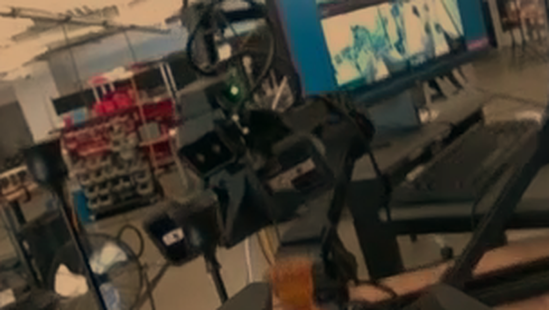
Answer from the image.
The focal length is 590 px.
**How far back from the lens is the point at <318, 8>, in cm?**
96.6

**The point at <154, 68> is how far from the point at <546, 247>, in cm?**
451.4

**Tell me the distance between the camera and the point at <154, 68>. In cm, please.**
500.6

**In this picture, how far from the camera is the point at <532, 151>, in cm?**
70.0

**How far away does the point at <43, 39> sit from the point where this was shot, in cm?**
488.5

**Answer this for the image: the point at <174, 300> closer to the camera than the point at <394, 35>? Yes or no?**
no

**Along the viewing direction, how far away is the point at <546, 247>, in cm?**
79.0

